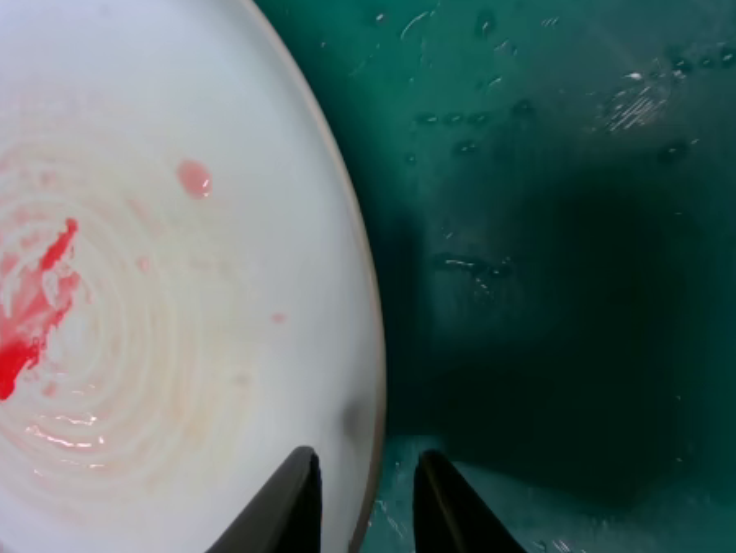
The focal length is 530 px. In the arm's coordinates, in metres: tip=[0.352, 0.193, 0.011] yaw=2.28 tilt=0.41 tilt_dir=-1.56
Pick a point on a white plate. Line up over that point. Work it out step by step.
White plate: at (92, 285)
Going straight down, the gripper lands at: (383, 447)
Error right in the image ≈ -0.072 m
Error up in the image ≈ 0.029 m
Image right, in the arm's axes = (cos(yaw), sin(yaw)) = (cos(2.28), sin(2.28)) = (-0.651, 0.759)
Image up, in the arm's axes = (-sin(yaw), cos(yaw)) = (-0.759, -0.651)
Move = error right * image right + error up * image up = -0.072 * (-0.651, 0.759) + 0.029 * (-0.759, -0.651) = (0.025, -0.074) m
Goal = tip + move = (0.352, 0.193) + (0.025, -0.074) = (0.377, 0.119) m
Length of the move = sqrt(0.025^2 + (-0.074)^2) = 0.078 m
Already lined up (within 0.02 m)? 0.078 >= 0.02, so no
